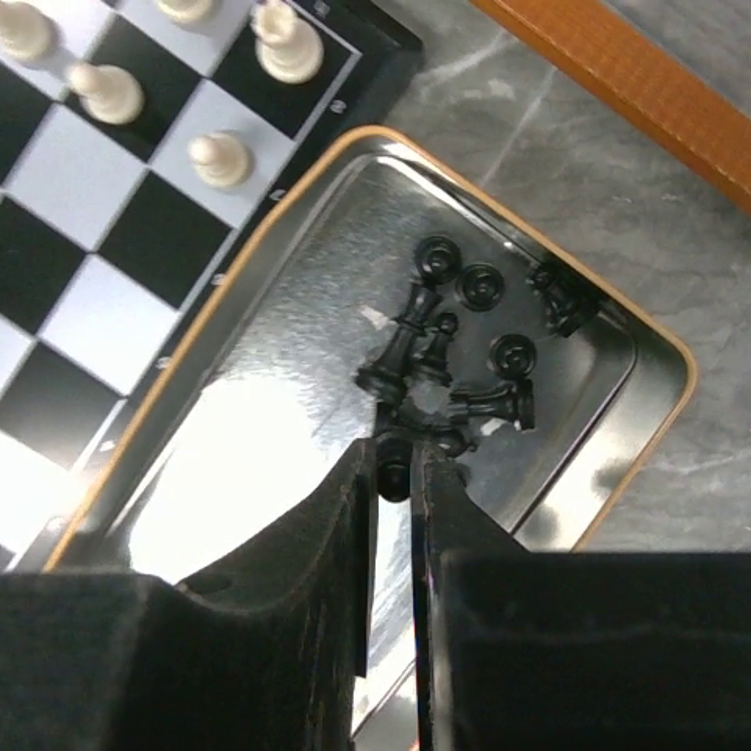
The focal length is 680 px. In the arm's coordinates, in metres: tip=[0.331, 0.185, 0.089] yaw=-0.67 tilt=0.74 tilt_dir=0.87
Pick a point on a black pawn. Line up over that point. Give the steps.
Black pawn: at (377, 379)
Where the gripper would land: (404, 402)
Offset right in the picture ≈ -0.009 m
Offset up in the picture ≈ 0.008 m
Picture right, in the arm's axes = (cos(yaw), sin(yaw)) = (cos(-0.67), sin(-0.67)) = (0.784, -0.621)
Picture up, in the arm's axes = (-sin(yaw), cos(yaw)) = (0.621, 0.784)
Move = offset right · picture right + offset up · picture up = -0.009 · (0.784, -0.621) + 0.008 · (0.621, 0.784) = (-0.002, 0.012) m
Target = tip + move = (0.331, 0.185) + (-0.002, 0.012) = (0.329, 0.197) m
Length of the move = √((-0.002)² + 0.012²) = 0.012 m
Lined up already (within 0.02 m)? 0.012 < 0.02, so yes
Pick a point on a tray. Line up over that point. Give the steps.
Tray: at (254, 413)
Where the gripper would land: (404, 402)
Offset right in the picture ≈ -0.051 m
Offset up in the picture ≈ -0.005 m
Picture right, in the arm's axes = (cos(yaw), sin(yaw)) = (cos(-0.67), sin(-0.67)) = (0.784, -0.621)
Picture up, in the arm's axes = (-sin(yaw), cos(yaw)) = (0.621, 0.784)
Move = offset right · picture right + offset up · picture up = -0.051 · (0.784, -0.621) + (-0.005) · (0.621, 0.784) = (-0.043, 0.028) m
Target = tip + move = (0.331, 0.185) + (-0.043, 0.028) = (0.288, 0.213) m
Length of the move = √((-0.043)² + 0.028²) = 0.051 m
Lined up already (within 0.02 m)? 0.051 ≥ 0.02, so no
